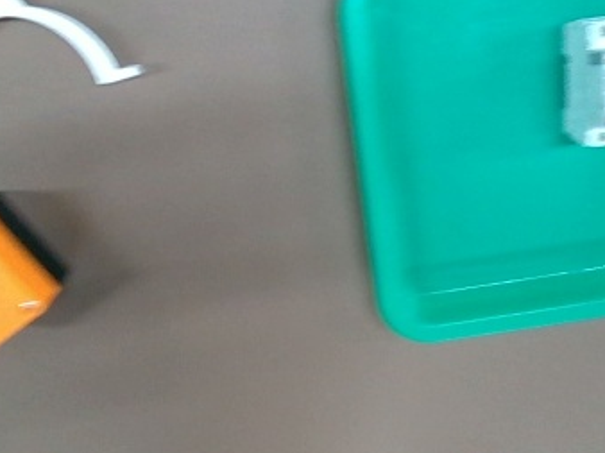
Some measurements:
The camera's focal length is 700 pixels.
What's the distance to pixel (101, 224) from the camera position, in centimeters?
48.1 cm
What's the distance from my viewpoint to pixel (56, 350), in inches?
20.1 in
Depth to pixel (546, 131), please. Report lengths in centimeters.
46.7 cm
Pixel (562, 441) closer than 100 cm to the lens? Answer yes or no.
yes
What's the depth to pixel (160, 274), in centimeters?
49.4 cm
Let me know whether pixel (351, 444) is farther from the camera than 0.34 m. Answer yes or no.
yes
